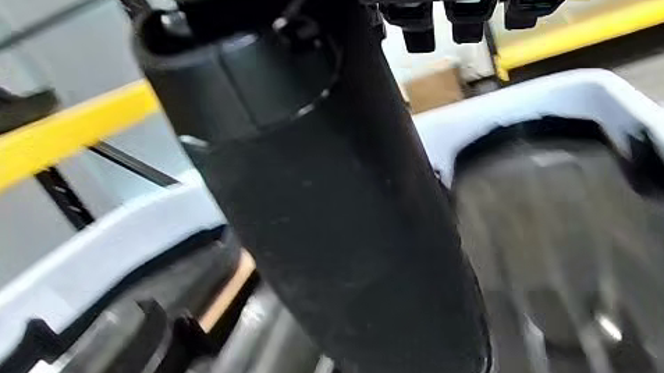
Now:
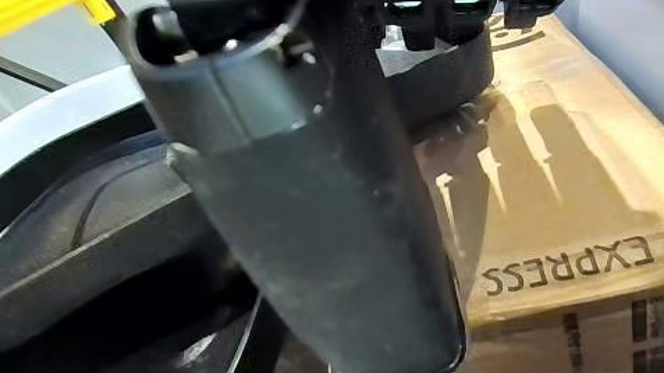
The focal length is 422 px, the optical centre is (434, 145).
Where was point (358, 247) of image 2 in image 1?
moved
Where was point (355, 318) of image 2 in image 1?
moved
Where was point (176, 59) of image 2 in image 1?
on the gripper
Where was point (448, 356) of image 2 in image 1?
on the gripper
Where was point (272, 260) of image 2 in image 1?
on the gripper
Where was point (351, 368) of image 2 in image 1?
on the gripper
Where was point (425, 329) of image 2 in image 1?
on the gripper
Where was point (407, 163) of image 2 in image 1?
on the gripper
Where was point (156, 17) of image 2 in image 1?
on the gripper
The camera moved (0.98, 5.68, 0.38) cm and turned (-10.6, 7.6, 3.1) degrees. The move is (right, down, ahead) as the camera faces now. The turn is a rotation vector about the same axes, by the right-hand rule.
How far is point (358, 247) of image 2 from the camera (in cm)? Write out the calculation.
Match in image 1: it moved, so can't triangulate
Estimated depth: about 6.7 cm
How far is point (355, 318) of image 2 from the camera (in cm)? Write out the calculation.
Match in image 1: it moved, so can't triangulate
Estimated depth: about 7.2 cm
